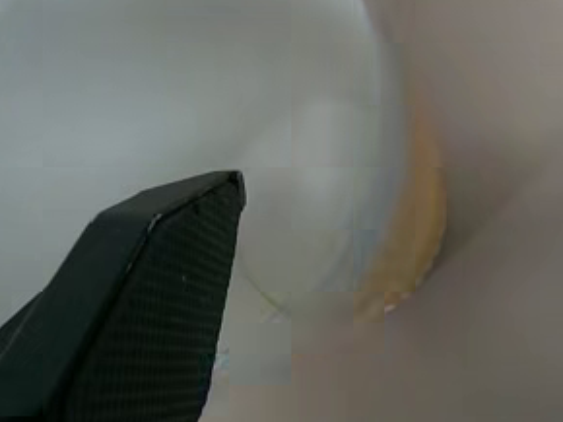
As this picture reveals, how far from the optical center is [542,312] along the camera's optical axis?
158 mm

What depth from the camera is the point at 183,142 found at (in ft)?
0.477

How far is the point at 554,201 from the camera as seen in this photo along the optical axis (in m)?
0.162

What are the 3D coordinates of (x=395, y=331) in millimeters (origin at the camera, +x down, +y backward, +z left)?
(26, -168, -25)

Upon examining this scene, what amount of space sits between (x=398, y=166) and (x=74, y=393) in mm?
55

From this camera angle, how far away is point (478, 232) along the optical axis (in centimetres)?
16.8

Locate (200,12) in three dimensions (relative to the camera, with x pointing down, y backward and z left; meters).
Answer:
(-0.034, -0.132, 0.013)

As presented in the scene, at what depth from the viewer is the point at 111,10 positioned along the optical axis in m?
0.132

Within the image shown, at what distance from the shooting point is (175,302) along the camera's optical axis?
83 millimetres

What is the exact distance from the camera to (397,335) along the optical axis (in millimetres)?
168

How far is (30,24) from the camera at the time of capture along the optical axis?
129mm

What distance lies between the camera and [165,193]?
93 mm

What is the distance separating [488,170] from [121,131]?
0.262 feet

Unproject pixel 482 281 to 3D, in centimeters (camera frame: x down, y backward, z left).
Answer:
(1.5, -16.5, -4.4)
